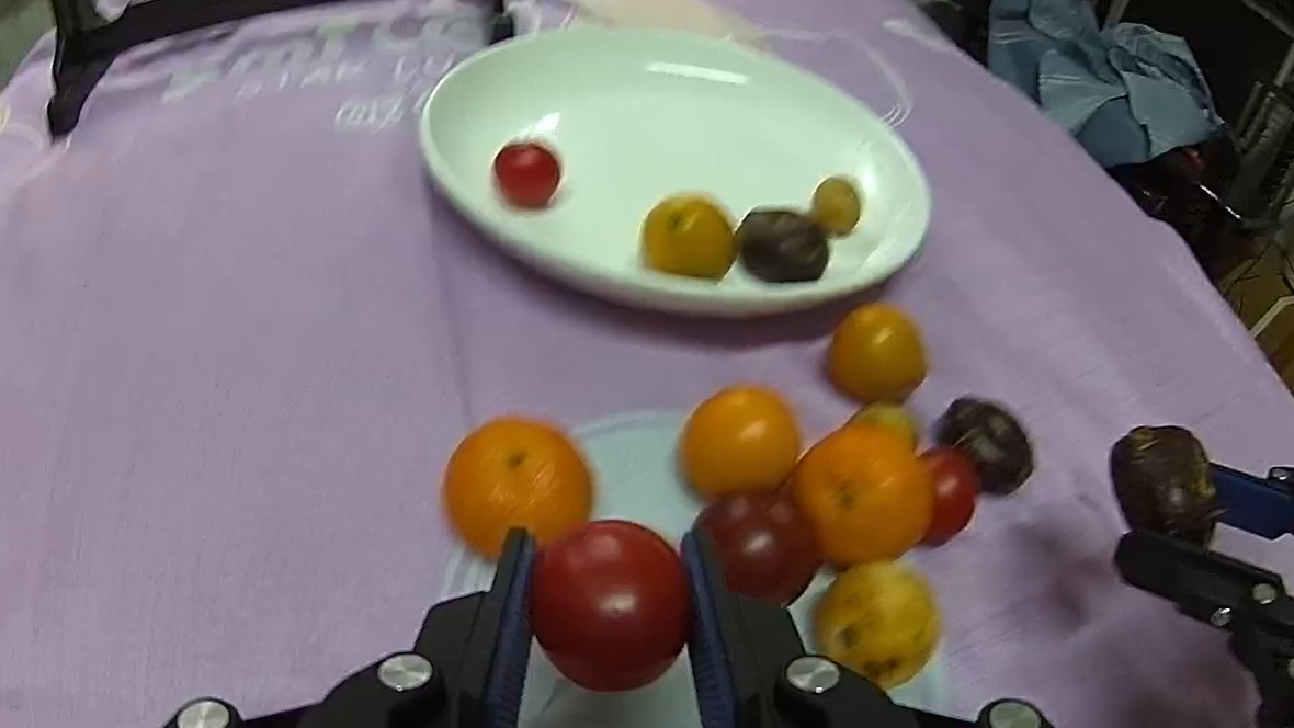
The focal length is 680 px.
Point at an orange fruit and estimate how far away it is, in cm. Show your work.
Pixel: (517, 473)
Edge pixels: (445, 504), (584, 460)
Apparent size = sqrt((584 - 445)**2 + (504 - 460)**2) = 146 px
Physical size ~ 4.2 cm
Depth = focal length * physical size / apparent size = 680 * 4.2 / 146 = 19.6 cm
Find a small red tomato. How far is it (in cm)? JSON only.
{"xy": [608, 587], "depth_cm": 10.5}
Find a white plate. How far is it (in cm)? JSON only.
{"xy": [645, 116], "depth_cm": 37.2}
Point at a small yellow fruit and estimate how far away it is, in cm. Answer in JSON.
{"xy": [876, 621], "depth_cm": 16.5}
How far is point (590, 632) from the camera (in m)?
0.10
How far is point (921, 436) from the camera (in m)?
0.24
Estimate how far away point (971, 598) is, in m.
0.20
